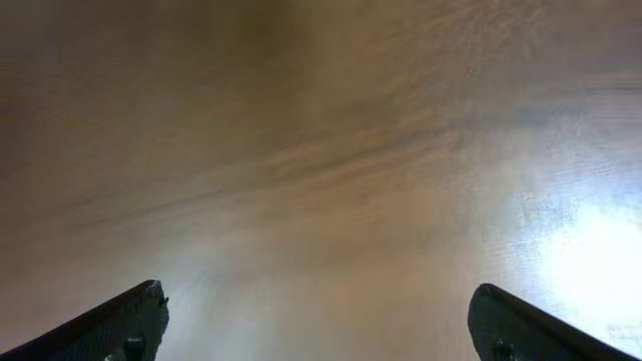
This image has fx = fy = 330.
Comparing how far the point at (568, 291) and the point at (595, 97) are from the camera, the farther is the point at (568, 291).
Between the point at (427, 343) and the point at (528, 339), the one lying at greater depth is the point at (427, 343).
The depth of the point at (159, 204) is 0.26 m.
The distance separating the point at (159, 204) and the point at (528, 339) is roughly 0.26 m.
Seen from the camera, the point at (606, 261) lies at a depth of 0.19 m.
